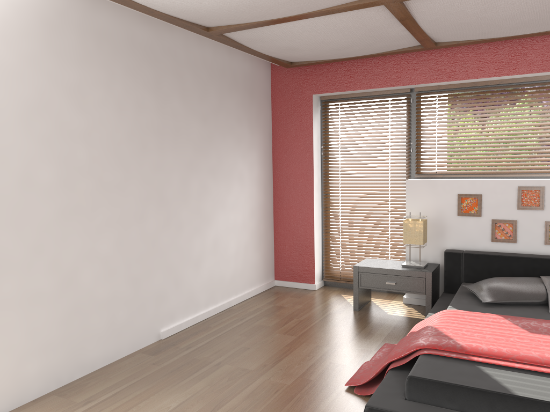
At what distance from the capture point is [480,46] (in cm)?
423

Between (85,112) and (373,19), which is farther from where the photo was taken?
(373,19)

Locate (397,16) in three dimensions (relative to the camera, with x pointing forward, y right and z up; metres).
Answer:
(3.27, 0.84, 1.30)

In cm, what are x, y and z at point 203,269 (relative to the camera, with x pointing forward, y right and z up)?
(424, -63, -56)

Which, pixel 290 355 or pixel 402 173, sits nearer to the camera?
pixel 290 355

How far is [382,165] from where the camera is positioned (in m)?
4.93

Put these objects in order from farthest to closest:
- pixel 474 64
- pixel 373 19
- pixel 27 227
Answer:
pixel 474 64 → pixel 373 19 → pixel 27 227

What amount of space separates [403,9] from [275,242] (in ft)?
9.66

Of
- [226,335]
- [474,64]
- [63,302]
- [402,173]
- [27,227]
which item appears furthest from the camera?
[402,173]

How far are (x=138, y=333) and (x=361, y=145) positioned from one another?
2899mm

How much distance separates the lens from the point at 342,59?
14.9ft

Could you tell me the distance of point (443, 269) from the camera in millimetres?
4438

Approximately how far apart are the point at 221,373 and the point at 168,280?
100cm

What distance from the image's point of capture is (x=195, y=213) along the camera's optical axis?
412cm

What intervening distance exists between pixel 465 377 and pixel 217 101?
309 cm

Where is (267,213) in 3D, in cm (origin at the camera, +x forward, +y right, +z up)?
(525, -8, -9)

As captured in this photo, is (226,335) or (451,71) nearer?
(226,335)

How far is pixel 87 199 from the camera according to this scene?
10.2ft

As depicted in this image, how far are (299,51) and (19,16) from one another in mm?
2174

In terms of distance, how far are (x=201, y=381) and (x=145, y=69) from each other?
2.25m

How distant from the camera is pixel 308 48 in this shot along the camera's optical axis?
3.95 meters

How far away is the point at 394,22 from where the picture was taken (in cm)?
343

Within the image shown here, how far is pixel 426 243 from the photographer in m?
4.50
